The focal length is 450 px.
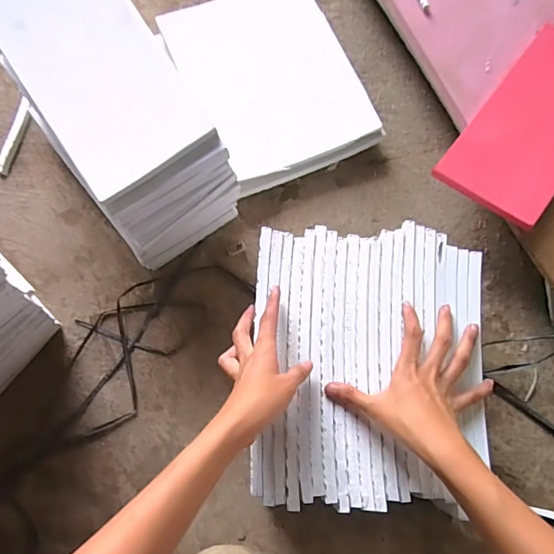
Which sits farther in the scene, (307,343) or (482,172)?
(482,172)

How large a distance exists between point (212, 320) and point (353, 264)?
0.204 m

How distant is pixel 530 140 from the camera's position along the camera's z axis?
603 mm

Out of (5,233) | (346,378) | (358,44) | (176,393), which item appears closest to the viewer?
(346,378)

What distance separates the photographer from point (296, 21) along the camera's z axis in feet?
2.260

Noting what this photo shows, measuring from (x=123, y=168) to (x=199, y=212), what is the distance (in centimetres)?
10.9

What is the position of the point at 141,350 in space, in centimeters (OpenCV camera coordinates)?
(-17.4, 9.9, 56.5)

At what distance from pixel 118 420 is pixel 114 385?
4.4cm

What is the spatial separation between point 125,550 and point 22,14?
517 millimetres

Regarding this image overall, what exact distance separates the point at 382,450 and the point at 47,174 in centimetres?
57.3

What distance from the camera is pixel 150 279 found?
0.598 m

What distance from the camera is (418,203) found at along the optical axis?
651 mm

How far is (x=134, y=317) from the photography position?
1.915 ft

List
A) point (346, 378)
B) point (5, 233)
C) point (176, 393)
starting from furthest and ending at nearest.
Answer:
point (5, 233), point (176, 393), point (346, 378)

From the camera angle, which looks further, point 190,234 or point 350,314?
point 190,234

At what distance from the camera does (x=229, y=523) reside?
495mm

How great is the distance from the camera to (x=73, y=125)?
0.467m

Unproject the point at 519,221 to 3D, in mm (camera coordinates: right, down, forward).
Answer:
(278, -56, 554)

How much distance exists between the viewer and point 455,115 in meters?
0.650

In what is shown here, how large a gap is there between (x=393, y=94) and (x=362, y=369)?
445mm

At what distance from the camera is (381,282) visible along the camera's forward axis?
0.472 m

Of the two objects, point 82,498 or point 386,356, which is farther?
point 82,498

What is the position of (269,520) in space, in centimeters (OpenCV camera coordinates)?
(-0.9, 29.2, 49.6)
